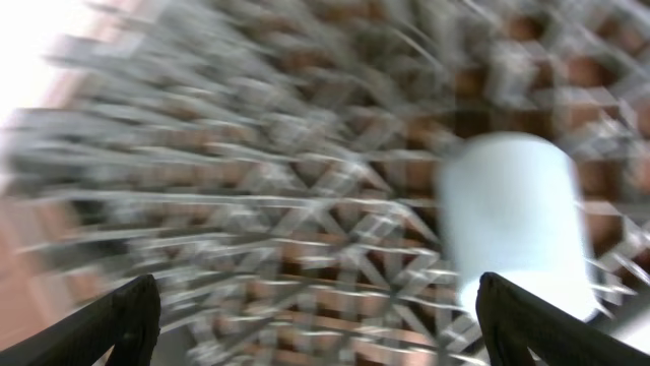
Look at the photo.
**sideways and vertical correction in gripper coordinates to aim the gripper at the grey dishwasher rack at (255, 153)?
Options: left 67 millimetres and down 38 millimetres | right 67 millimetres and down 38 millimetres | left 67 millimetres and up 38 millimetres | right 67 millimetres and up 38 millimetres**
left 67 millimetres and down 38 millimetres

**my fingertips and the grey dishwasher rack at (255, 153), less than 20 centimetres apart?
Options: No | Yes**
No

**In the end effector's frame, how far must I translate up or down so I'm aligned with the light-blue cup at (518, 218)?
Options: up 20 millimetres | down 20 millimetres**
down 20 millimetres

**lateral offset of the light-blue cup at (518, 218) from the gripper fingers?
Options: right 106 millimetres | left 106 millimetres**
right 106 millimetres

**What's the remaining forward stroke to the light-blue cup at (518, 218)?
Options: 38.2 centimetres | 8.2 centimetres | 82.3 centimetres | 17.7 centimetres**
8.2 centimetres

